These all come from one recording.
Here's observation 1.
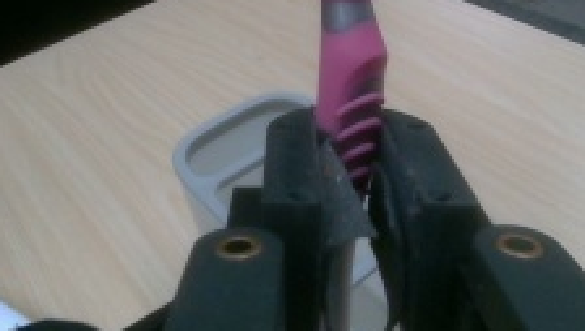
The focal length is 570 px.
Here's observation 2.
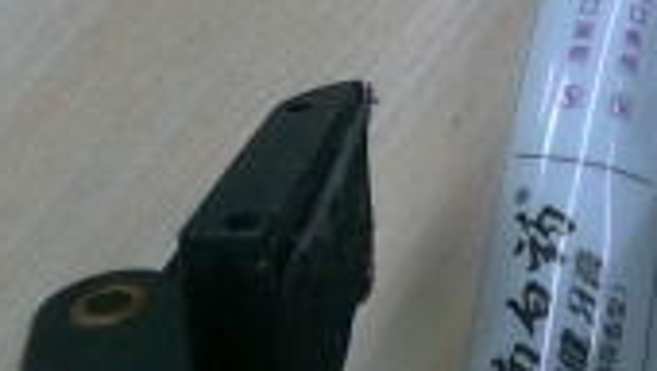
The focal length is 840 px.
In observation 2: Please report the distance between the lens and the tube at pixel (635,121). 9.9cm
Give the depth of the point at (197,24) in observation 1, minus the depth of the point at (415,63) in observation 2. 43.6cm
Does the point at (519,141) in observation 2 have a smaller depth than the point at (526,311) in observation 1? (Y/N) N
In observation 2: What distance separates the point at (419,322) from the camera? 12.9cm
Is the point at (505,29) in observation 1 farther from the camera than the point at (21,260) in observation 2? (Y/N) Y
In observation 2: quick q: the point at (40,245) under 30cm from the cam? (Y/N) Y
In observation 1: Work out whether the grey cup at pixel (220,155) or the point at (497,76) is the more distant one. the point at (497,76)
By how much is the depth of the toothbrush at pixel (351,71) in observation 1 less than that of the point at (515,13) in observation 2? 4.5cm
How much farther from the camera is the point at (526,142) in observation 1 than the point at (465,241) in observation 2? 27.5cm
